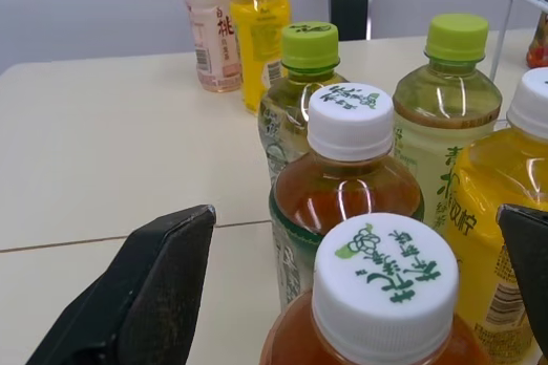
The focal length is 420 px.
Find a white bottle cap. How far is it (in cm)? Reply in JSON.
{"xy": [385, 287], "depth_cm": 7.8}
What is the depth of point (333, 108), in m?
0.14
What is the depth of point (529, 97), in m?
0.14
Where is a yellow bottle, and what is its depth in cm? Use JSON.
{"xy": [259, 7], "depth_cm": 38.5}
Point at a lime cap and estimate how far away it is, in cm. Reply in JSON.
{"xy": [458, 36], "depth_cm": 19.9}
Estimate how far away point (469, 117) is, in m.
0.21
